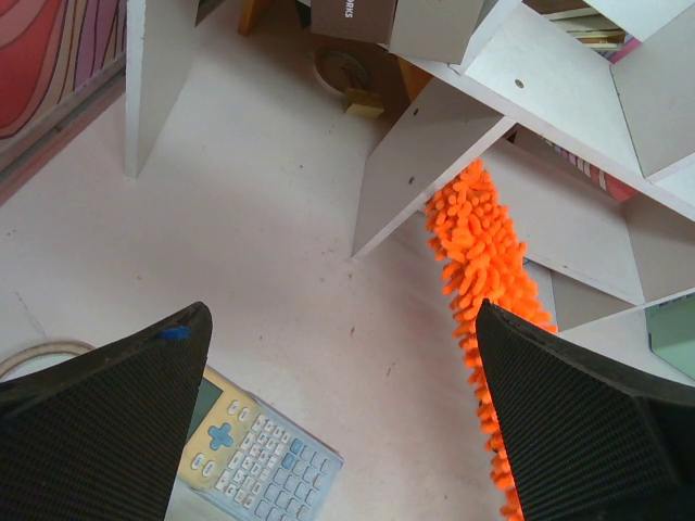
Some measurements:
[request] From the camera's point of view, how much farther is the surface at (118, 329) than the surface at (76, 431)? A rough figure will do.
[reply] 0.27 m
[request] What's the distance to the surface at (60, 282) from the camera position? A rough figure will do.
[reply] 0.34 m
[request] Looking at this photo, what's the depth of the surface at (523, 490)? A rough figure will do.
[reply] 0.11 m
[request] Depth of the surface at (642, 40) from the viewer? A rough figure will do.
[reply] 0.37 m
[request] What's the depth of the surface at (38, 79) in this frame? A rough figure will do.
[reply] 0.41 m
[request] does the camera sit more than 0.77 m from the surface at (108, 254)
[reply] No
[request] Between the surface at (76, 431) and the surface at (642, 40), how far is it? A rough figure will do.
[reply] 0.48 m
